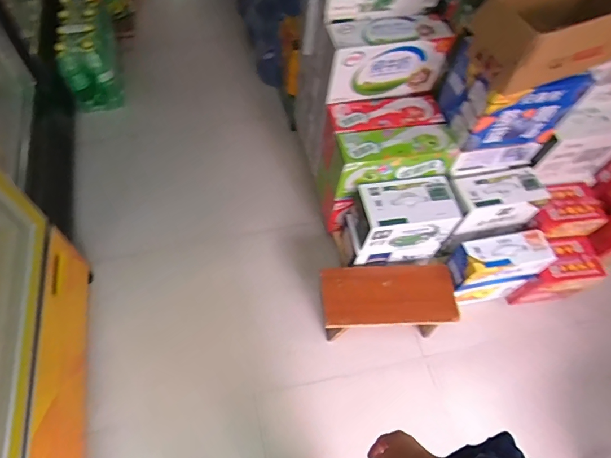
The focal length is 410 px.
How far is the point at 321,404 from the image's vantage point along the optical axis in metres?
1.442

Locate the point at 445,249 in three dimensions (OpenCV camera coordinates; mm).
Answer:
(504, 75, 1523)

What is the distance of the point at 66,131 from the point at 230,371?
4.055 feet

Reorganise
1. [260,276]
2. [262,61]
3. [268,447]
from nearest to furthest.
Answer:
1. [268,447]
2. [260,276]
3. [262,61]

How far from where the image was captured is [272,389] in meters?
1.453

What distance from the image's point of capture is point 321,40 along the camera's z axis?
1.306 m

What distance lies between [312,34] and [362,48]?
0.218 metres

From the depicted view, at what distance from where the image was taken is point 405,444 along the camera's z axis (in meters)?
0.688

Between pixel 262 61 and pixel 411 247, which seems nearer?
pixel 411 247

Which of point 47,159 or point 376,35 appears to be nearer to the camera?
point 376,35

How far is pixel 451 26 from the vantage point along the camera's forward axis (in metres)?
1.299

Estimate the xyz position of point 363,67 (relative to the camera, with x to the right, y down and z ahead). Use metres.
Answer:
(0.175, -0.498, 1.285)

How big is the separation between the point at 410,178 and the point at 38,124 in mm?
1356

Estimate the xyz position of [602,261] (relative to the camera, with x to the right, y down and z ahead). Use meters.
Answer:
(1.026, 0.113, 1.499)

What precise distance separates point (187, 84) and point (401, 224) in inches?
55.74

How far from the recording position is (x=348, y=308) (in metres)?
1.377

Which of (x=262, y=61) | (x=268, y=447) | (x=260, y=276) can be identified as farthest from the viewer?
(x=262, y=61)

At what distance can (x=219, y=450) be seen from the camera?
134.6 centimetres

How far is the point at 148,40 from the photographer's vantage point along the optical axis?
99.84 inches

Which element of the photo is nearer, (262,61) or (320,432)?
(320,432)

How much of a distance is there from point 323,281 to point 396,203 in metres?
0.351

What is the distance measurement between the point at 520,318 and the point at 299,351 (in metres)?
0.829

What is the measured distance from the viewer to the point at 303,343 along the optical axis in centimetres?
151.0
